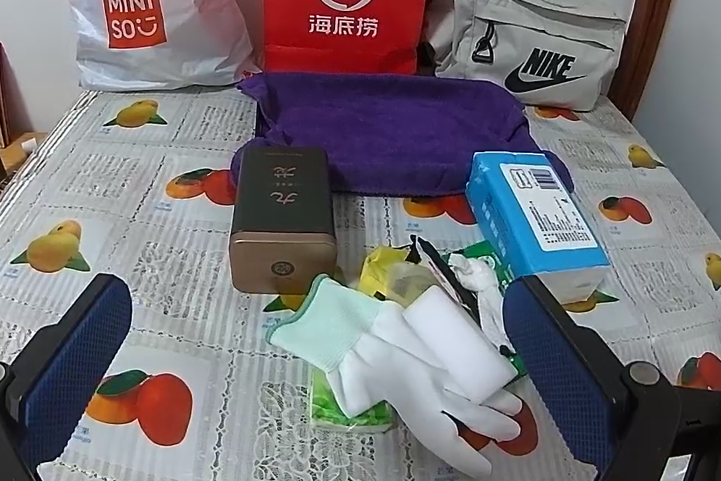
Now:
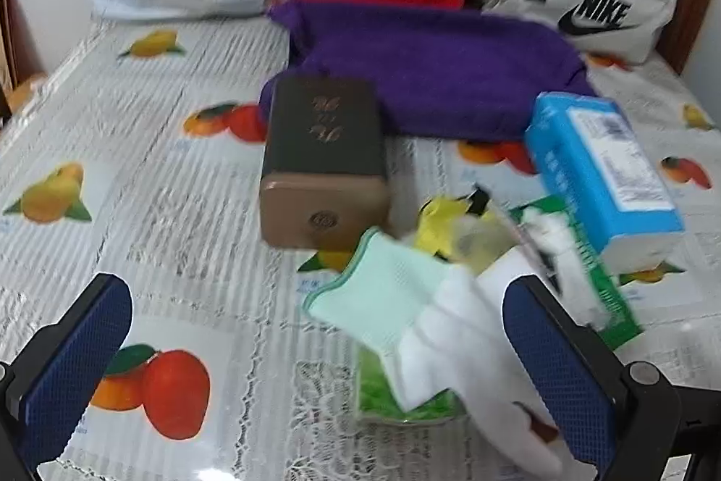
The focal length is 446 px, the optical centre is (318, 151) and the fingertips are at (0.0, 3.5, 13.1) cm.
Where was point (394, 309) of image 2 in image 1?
[338, 338]
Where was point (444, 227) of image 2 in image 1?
[383, 271]
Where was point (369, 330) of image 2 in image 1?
[317, 354]
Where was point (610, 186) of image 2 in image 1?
[535, 230]
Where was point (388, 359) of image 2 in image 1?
[331, 376]
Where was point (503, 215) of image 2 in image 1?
[432, 260]
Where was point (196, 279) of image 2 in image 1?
[179, 318]
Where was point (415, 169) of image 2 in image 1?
[365, 223]
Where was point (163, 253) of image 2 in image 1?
[152, 296]
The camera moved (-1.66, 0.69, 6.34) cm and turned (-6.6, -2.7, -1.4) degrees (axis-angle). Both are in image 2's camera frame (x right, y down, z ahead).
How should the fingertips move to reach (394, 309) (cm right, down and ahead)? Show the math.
In image 1: (338, 338)
Lens distortion: too large to triangulate
Depth by eye ≈ 22.2 cm
Right of the camera ≈ 4.0 cm
Down from the camera ≈ 8.3 cm
From the fingertips = (right, down, depth) - fingertips = (4.0, 8.3, 22.2) - (0.0, 3.5, 13.1) = (4.0, 4.8, 9.1) cm
Between the fingers? no
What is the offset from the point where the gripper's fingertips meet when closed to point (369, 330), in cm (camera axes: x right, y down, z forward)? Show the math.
In image 1: (317, 354)
Lens distortion: too large to triangulate
Depth by eye ≈ 21.3 cm
Right of the camera ≈ 2.6 cm
Down from the camera ≈ 9.1 cm
From the fingertips = (right, down, depth) - fingertips = (2.6, 9.1, 21.3) - (0.0, 3.5, 13.1) = (2.6, 5.6, 8.2) cm
Between the fingers? no
